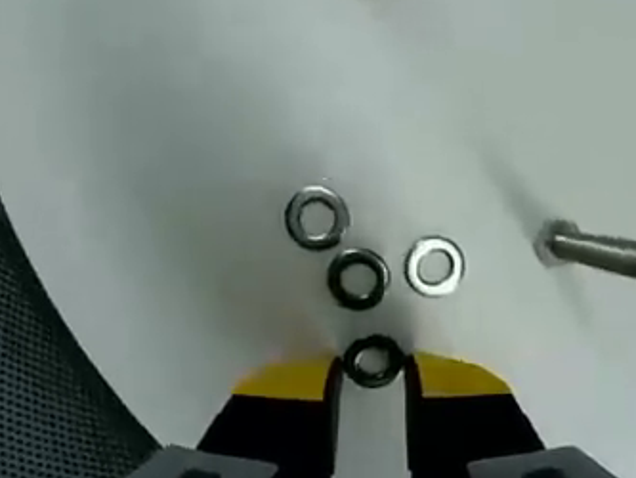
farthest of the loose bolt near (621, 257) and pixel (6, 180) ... pixel (6, 180)
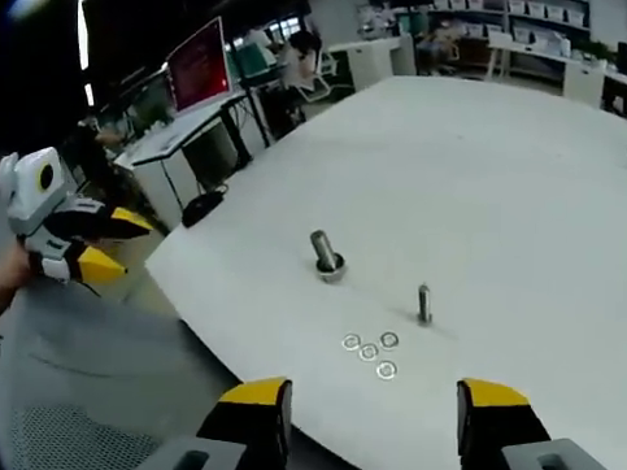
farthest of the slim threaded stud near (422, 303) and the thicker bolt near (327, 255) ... the thicker bolt
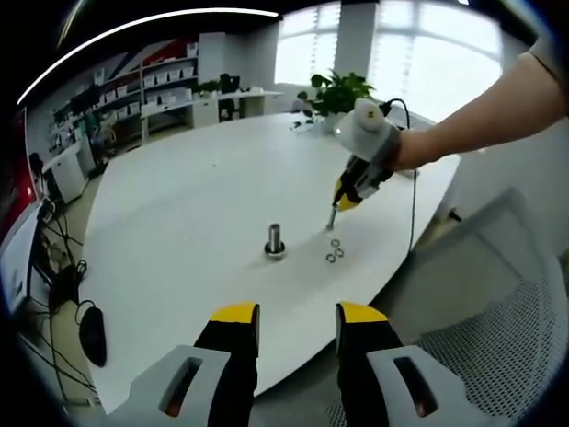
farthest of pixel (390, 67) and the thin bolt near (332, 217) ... pixel (390, 67)
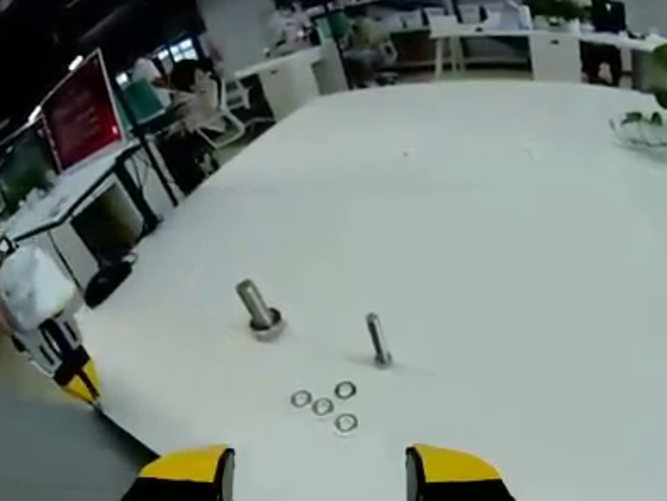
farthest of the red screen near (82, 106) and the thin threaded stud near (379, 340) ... the red screen
